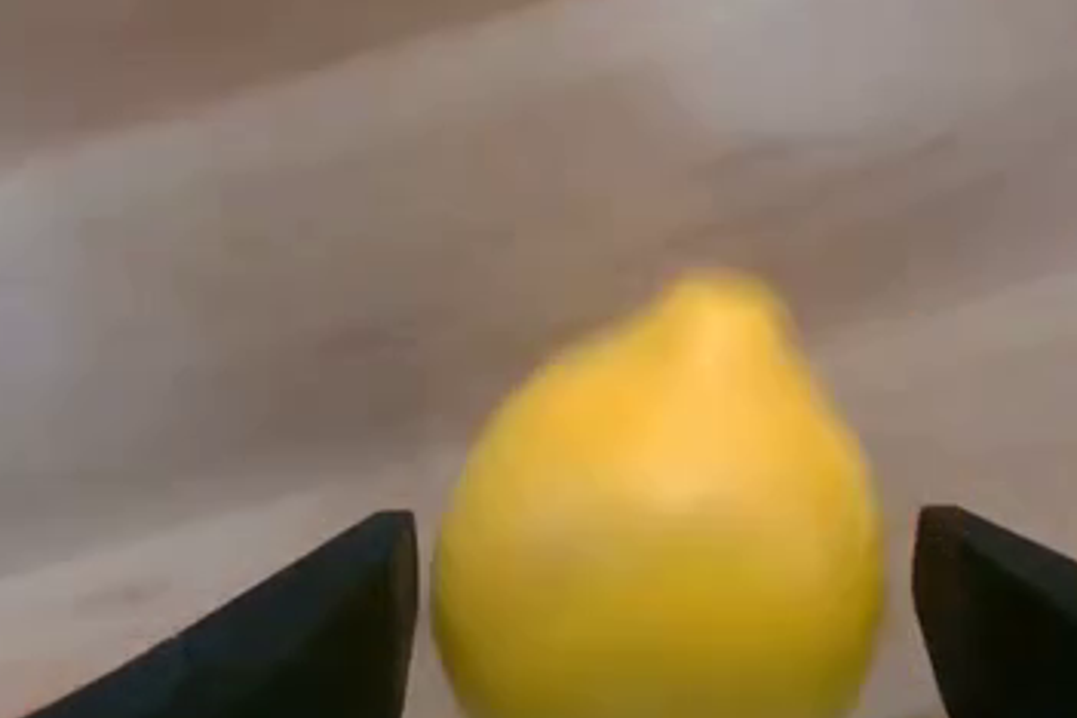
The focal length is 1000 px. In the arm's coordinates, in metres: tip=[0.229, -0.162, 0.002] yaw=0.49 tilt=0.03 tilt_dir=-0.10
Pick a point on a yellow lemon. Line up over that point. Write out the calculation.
Yellow lemon: at (658, 550)
Where the gripper would land: (680, 552)
Offset right in the picture ≈ -0.004 m
Offset up in the picture ≈ 0.008 m
Picture right, in the arm's axes = (cos(yaw), sin(yaw)) = (cos(0.49), sin(0.49)) = (0.882, 0.471)
Picture up, in the arm's axes = (-sin(yaw), cos(yaw)) = (-0.471, 0.882)
Move = offset right × picture right + offset up × picture up = -0.004 × (0.882, 0.471) + 0.008 × (-0.471, 0.882) = (-0.007, 0.005) m
Goal = tip + move = (0.229, -0.162) + (-0.007, 0.005) = (0.222, -0.157) m
Length of the move = √((-0.007)² + 0.005²) = 0.009 m
Lined up before moving (within 0.02 m)? 0.009 < 0.02, so yes
